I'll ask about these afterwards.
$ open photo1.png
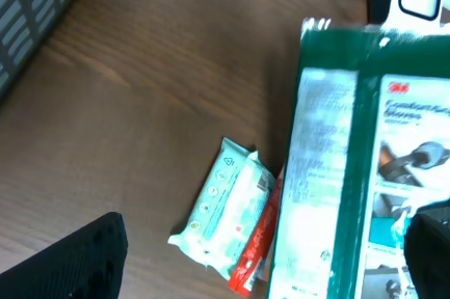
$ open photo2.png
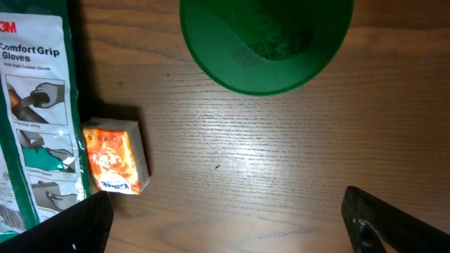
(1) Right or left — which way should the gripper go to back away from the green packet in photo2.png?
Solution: Right.
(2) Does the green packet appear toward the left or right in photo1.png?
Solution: Right.
